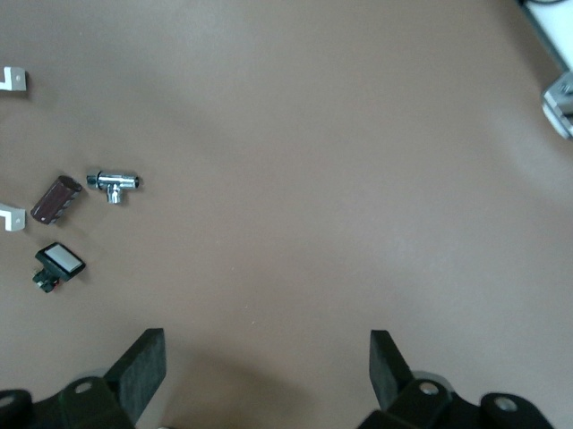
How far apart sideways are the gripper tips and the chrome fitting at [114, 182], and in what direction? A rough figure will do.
From here, 21 centimeters left.
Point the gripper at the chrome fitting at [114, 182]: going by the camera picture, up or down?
It has to go up to point at the chrome fitting at [114, 182].
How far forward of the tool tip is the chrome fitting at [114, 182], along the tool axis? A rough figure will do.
About 27 centimeters along the axis.
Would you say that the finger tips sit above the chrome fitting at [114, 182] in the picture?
No.
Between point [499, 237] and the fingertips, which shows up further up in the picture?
Point [499, 237] is further up in the picture.
